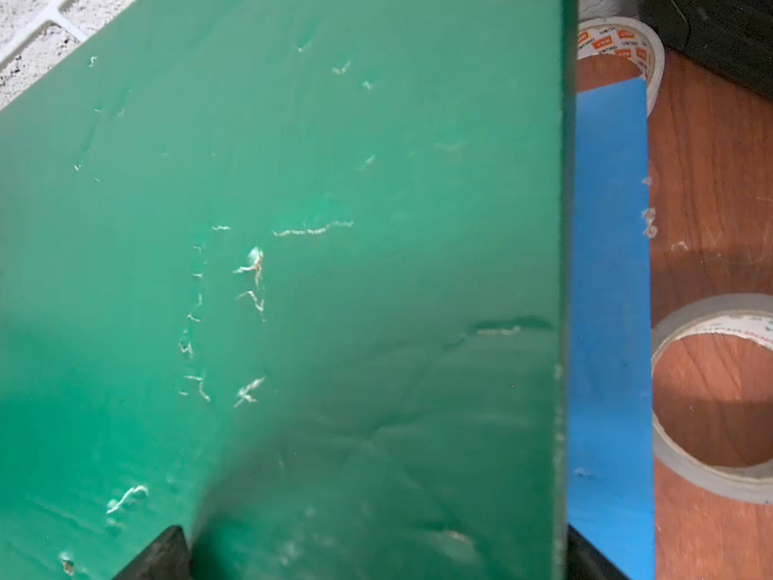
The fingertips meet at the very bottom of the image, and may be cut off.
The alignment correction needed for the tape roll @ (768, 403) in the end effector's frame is 224 mm to the right and 43 mm down.
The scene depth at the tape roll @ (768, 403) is 217 mm.
